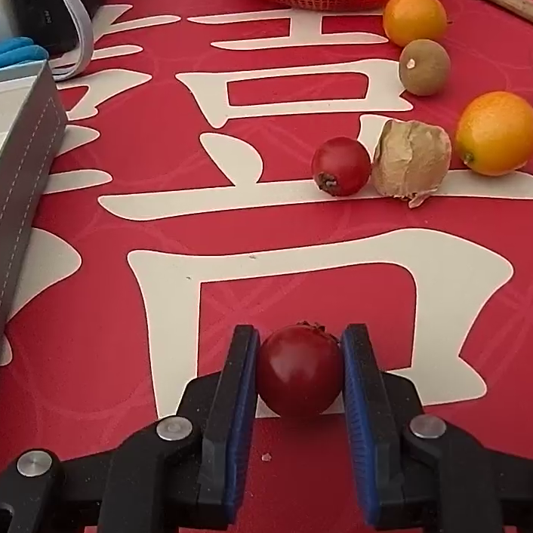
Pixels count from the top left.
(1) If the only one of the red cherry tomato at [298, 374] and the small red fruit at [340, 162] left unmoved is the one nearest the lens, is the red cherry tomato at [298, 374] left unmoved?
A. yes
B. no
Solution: A.
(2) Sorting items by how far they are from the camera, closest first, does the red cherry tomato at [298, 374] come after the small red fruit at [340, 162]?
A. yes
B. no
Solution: B.
